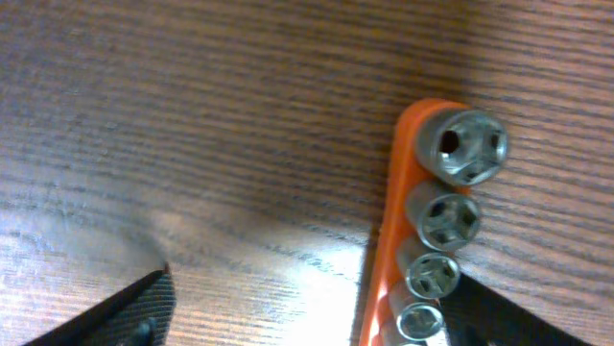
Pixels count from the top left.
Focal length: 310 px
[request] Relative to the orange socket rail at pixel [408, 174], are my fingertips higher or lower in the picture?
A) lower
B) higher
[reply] A) lower
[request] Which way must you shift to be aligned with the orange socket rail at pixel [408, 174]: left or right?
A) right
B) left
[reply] A) right
